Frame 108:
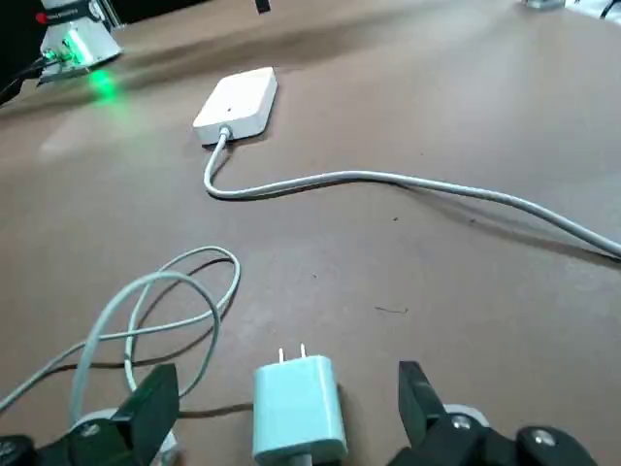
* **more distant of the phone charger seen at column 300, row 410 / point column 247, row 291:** point column 247, row 291
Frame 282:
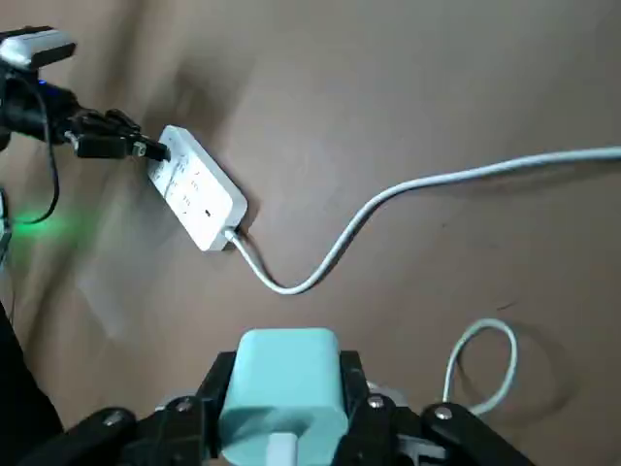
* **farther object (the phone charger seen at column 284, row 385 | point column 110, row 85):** point column 110, row 85
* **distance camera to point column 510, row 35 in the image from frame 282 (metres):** 0.309
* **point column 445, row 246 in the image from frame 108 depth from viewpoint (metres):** 0.264
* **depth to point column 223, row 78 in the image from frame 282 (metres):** 0.499
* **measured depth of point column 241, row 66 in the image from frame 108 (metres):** 0.717
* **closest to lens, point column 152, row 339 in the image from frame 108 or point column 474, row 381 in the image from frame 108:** point column 474, row 381 in the image from frame 108
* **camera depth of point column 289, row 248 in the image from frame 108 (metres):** 0.299
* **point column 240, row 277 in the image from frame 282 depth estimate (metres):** 0.485
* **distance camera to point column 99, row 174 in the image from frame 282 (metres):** 0.685
